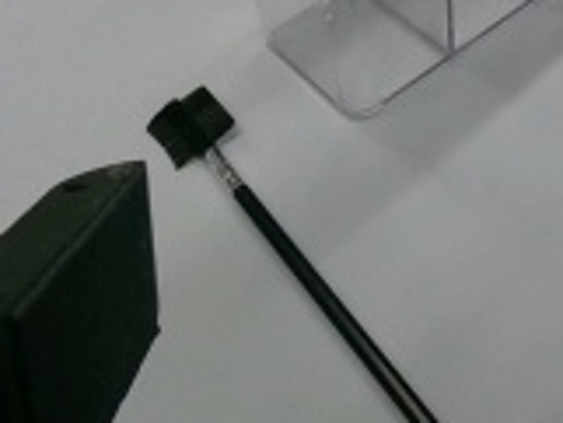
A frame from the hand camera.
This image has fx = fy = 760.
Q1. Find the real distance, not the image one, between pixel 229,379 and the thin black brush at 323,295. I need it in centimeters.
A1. The 3D distance between pixel 229,379 and the thin black brush at 323,295 comes to 3.3 cm.

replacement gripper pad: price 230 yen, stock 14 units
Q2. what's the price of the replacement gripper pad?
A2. 230 yen

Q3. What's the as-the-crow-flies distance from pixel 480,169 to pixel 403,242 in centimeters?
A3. The real-world distance between pixel 480,169 and pixel 403,242 is approximately 3.3 cm.

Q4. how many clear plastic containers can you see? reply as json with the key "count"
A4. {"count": 1}

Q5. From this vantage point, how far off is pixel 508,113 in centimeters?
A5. Relative to the camera, pixel 508,113 sits at a depth of 23.2 cm.

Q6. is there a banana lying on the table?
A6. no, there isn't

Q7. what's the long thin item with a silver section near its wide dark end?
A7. it looks like a small brush or applicator with a slim handle.

